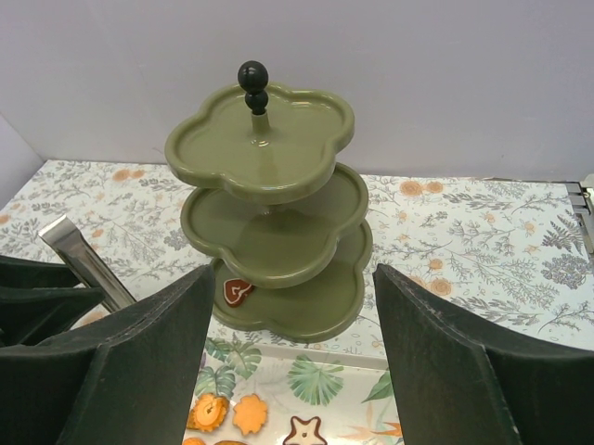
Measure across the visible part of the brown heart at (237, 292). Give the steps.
Real size ~ 3.9 cm
Edge pixels: (224, 292), (249, 292)
Size in the image = 249 - 224 = 25 px
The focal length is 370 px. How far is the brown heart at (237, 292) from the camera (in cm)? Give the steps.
Depth = focal length * real size / size in the image = 370 * 3.9 / 25 = 57.7 cm
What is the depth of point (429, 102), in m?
0.563
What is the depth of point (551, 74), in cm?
49.5
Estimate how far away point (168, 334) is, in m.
0.098
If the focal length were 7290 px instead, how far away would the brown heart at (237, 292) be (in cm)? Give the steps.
Depth = focal length * real size / size in the image = 7290 * 3.9 / 25 = 1137.2 cm
